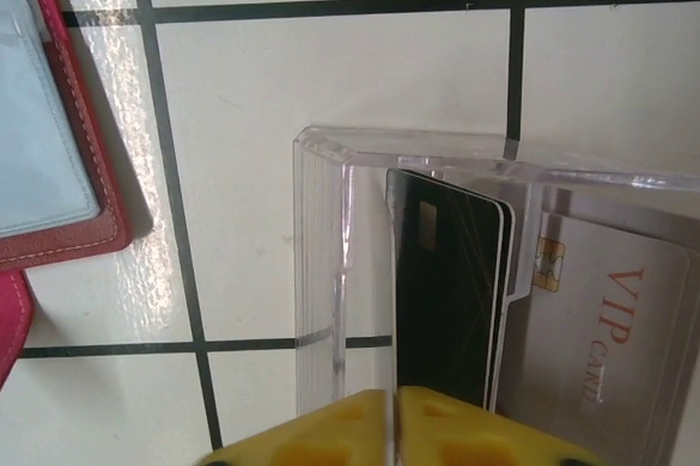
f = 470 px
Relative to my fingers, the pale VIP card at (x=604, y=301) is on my right.
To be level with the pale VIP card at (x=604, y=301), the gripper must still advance 0.4 inches.
